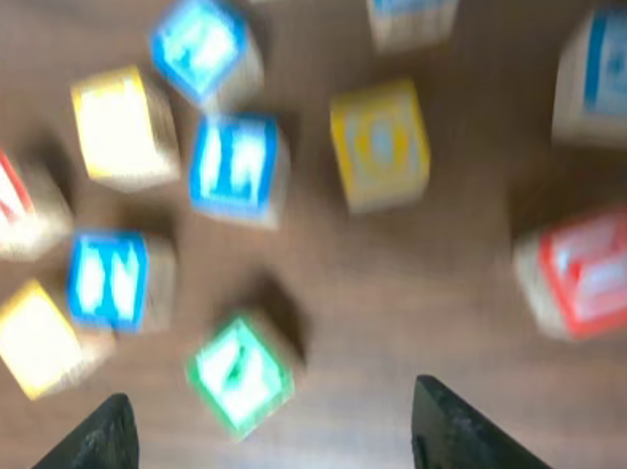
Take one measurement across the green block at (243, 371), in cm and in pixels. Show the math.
Actual span ≈ 3.4 cm
Edges: (213, 336), (276, 409)
Span in the image = √((276 − 213)² + (409 − 336)²) = 96 px
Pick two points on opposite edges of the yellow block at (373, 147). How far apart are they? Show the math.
Actual span ≈ 3.1 cm
Edges: (336, 156), (426, 136)
Span in the image = √((426 − 336)² + (156 − 136)²) = 92 px
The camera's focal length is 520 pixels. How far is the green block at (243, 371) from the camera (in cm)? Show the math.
Distance from the camera = focal length × actual span ÷ span in the image = 520 × 3.4 ÷ 96 = 18.4 cm
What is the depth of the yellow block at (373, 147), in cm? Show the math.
Distance from the camera = focal length × actual span ÷ span in the image = 520 × 3.1 ÷ 92 = 17.5 cm
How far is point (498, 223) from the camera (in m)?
0.20
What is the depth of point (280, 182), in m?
0.20
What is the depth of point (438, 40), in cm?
20.7
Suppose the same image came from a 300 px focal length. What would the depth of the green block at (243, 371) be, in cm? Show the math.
Distance from the camera = focal length × actual span ÷ span in the image = 300 × 3.4 ÷ 96 = 10.6 cm
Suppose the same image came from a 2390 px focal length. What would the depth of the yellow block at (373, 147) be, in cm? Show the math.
Distance from the camera = focal length × actual span ÷ span in the image = 2390 × 3.1 ÷ 92 = 80.5 cm
